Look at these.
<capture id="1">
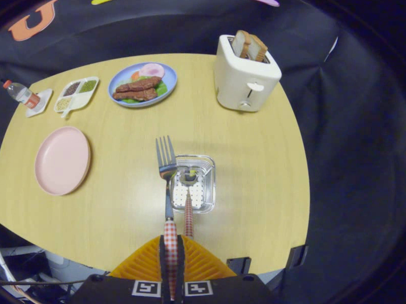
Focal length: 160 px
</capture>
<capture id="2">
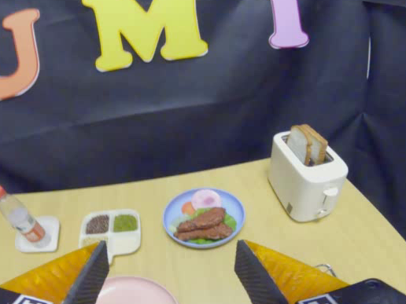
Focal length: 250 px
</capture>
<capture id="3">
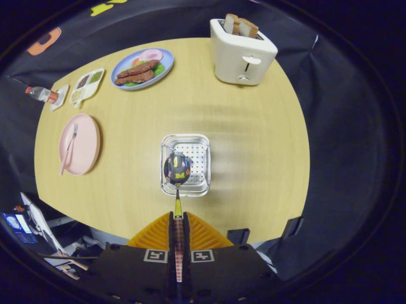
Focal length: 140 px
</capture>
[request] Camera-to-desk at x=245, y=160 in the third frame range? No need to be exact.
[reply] about 31 centimetres
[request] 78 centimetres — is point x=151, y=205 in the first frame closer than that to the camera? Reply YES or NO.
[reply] YES
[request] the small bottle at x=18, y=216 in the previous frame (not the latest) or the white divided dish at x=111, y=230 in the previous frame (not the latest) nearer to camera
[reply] the small bottle
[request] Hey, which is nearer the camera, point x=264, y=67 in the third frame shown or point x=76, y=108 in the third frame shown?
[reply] point x=264, y=67 in the third frame shown
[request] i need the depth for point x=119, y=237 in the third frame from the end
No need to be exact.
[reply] about 29 centimetres
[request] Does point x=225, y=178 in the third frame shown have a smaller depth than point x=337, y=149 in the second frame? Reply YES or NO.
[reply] YES
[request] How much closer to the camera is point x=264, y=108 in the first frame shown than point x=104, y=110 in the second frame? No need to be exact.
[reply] 26 centimetres
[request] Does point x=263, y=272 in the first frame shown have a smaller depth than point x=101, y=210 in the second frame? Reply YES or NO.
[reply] YES
